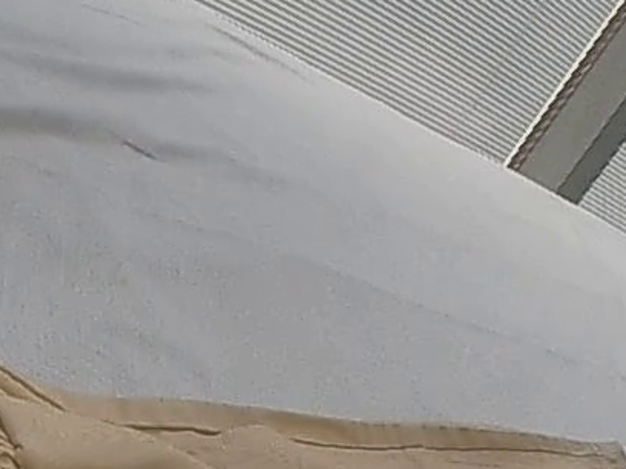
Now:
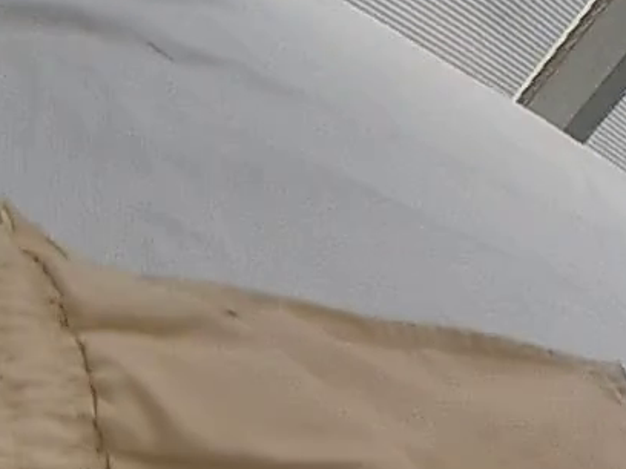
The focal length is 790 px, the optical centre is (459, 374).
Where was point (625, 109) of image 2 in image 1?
[619, 163]
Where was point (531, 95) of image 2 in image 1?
[523, 157]
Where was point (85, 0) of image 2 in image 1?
[60, 99]
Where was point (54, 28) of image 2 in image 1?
[27, 132]
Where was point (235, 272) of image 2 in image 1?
[212, 384]
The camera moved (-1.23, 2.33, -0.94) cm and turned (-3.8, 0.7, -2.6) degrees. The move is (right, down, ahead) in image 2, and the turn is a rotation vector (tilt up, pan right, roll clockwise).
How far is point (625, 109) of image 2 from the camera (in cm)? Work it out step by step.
Match in image 1: (619, 163)
Lens distortion: too large to triangulate
Depth by eye ≈ 151.1 cm
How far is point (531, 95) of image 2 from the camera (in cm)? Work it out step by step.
Match in image 1: (523, 157)
Lens distortion: too large to triangulate
Depth by eye ≈ 148.5 cm
